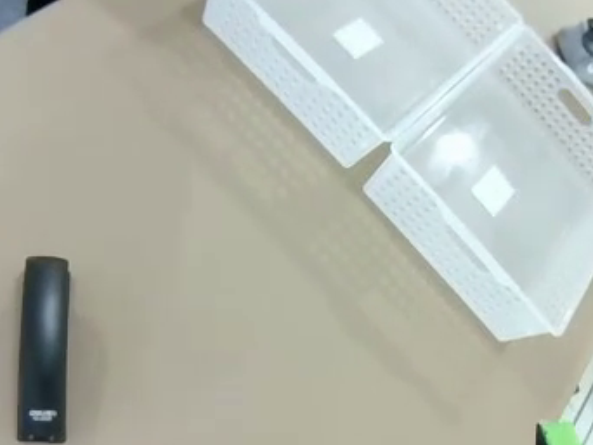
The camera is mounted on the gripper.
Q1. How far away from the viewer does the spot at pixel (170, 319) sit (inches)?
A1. I'd say 17.5 inches.

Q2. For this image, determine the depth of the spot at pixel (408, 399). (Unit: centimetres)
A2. 49.4 centimetres.

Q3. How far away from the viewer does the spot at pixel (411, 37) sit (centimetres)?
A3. Roughly 66.4 centimetres from the viewpoint.

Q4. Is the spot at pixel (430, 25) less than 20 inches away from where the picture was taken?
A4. No

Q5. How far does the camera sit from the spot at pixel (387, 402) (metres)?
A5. The depth is 0.485 metres.

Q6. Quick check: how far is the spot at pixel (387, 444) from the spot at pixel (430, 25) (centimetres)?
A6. That's roughly 46.3 centimetres.

